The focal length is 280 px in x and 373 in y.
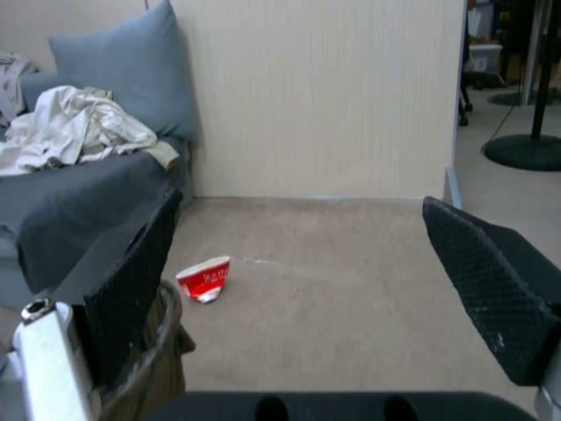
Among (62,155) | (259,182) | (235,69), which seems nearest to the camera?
(62,155)

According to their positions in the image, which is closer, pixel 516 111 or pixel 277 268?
pixel 277 268

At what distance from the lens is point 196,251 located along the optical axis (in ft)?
3.57

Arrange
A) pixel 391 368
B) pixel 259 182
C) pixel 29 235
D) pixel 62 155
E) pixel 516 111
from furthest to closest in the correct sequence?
pixel 516 111 > pixel 259 182 > pixel 62 155 > pixel 29 235 > pixel 391 368

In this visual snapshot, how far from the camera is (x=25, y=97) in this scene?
145.0 cm

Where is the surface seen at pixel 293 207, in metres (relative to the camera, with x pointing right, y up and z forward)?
(0.052, 0.009, 1.267)

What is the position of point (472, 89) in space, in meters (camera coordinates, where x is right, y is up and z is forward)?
(1.958, 0.932, 2.899)

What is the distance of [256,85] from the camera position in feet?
4.06

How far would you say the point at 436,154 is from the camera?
1124 mm

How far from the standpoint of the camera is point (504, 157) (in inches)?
53.65

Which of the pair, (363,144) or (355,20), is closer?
(355,20)

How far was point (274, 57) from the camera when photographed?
118.2 cm

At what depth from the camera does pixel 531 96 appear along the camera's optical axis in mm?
2253

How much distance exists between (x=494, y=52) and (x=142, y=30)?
3.31 m

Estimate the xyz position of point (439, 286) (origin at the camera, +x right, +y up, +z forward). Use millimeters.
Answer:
(436, -156, 783)

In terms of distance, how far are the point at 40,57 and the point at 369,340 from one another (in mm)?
1910

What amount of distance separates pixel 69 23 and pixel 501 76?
3.75 meters

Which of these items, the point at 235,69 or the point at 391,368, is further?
the point at 235,69

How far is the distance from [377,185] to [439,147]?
0.844 ft

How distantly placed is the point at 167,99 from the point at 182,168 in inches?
9.11

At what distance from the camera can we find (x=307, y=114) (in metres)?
1.21

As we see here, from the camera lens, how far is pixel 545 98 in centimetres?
134.3

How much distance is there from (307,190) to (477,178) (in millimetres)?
776
